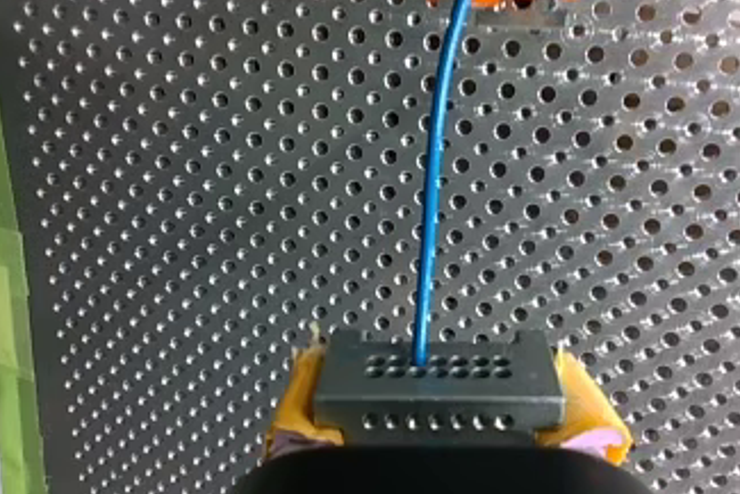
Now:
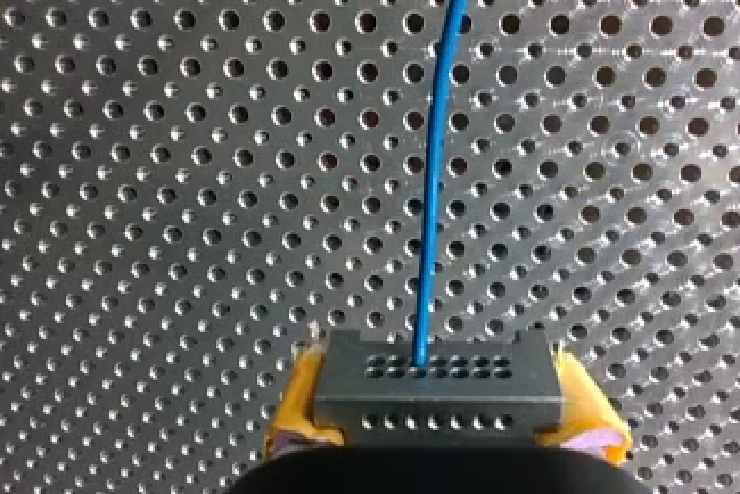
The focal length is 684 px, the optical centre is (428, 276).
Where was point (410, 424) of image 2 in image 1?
moved
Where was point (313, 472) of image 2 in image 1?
on the gripper
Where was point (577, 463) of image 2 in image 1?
on the gripper
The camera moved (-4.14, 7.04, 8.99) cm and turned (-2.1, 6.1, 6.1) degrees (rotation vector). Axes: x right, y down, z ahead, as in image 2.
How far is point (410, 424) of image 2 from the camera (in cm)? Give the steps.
In image 1: it moved, so can't triangulate
Estimated depth ~ 11.0 cm
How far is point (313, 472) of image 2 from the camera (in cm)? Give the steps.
In image 1: it moves with the camera, so can't triangulate
Estimated depth ~ 7.9 cm
